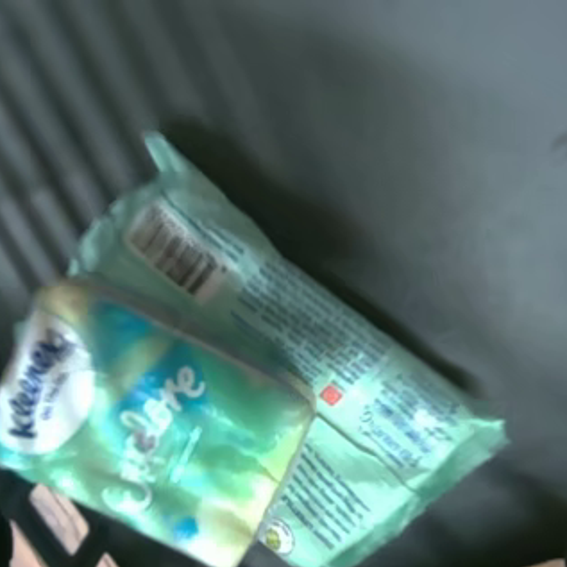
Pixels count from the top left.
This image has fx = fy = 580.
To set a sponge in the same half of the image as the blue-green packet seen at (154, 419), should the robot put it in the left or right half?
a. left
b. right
a
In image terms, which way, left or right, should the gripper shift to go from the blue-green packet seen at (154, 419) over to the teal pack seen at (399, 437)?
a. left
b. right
b
